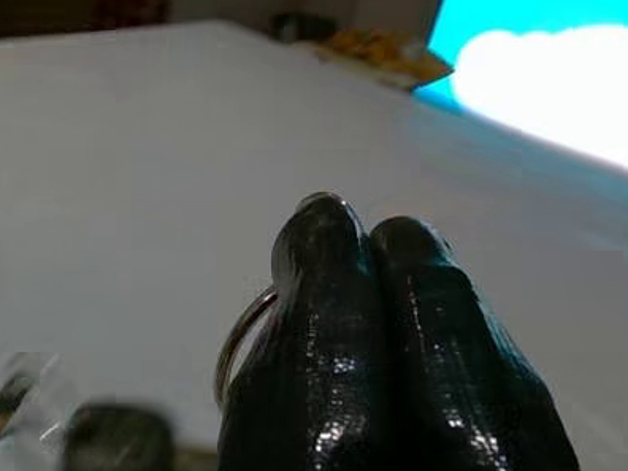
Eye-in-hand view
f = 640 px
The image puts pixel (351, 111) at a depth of 28.6 inches.
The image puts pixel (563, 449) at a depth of 2.5 inches.
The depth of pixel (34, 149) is 15.0 inches.
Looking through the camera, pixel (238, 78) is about 28.4 inches away.
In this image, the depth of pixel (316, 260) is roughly 3.1 inches.
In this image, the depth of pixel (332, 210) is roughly 3.8 inches.
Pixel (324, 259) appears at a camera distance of 3.1 inches.
